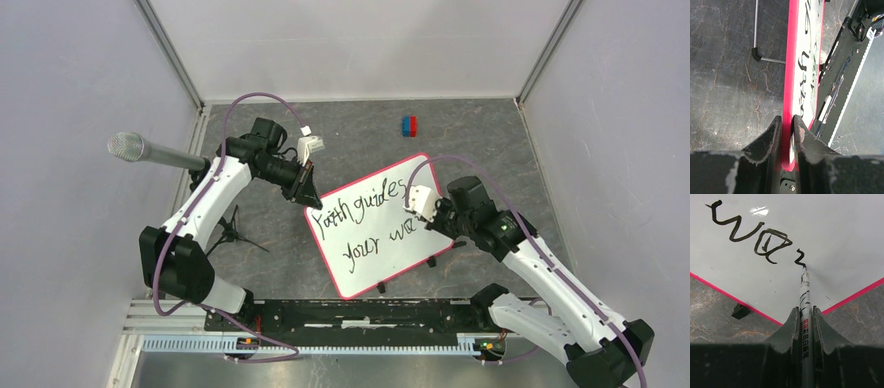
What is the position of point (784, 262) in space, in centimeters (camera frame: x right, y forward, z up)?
(-0.2, 18.2, 3.0)

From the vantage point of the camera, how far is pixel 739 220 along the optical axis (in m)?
0.16

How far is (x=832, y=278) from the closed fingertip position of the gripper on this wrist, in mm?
55

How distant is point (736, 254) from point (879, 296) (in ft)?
0.95

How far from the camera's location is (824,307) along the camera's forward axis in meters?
0.22

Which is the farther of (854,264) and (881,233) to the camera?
(854,264)

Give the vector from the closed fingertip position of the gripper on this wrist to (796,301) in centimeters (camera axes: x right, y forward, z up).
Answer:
(-0.6, 7.3, 0.4)

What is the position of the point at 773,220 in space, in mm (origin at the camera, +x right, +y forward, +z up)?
(-11, 153, 60)

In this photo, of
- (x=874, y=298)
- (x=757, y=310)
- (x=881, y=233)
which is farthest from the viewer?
(x=874, y=298)

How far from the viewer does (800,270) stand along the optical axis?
7.27 inches

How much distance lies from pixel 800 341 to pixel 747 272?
0.469 feet

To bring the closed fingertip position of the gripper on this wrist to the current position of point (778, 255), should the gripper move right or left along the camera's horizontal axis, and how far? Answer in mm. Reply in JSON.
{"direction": "left", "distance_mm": 26}

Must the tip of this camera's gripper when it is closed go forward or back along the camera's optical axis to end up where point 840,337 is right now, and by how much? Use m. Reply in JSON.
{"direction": "back", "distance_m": 0.067}

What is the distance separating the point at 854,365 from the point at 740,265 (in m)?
0.18

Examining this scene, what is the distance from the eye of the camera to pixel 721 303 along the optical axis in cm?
27.0

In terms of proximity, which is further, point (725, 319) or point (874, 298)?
point (874, 298)

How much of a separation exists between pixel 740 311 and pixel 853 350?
0.23 m

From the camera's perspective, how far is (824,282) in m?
0.19

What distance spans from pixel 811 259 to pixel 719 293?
15.7 centimetres

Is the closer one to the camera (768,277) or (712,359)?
(712,359)

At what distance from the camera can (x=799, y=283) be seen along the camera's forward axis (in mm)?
198

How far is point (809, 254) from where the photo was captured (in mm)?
168

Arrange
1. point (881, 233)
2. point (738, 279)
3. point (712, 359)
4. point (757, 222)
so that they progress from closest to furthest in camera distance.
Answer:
1. point (712, 359)
2. point (881, 233)
3. point (757, 222)
4. point (738, 279)

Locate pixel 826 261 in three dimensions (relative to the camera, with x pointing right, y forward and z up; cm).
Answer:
(3.9, 16.9, 2.9)

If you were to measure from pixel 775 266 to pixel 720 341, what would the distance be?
0.550 ft

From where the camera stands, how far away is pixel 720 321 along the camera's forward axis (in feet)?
0.90

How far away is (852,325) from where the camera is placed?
33.8 cm
